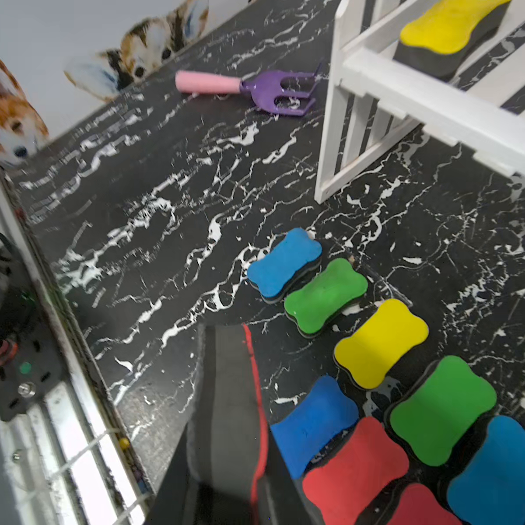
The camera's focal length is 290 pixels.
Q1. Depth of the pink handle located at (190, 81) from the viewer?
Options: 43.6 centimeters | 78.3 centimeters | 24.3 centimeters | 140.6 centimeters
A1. 43.6 centimeters

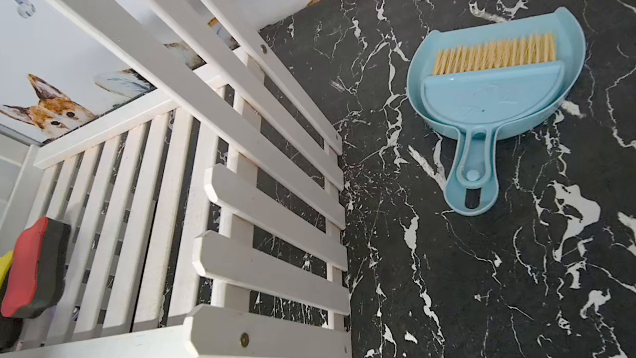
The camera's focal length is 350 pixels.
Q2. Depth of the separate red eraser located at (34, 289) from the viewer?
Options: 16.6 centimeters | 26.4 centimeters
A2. 26.4 centimeters

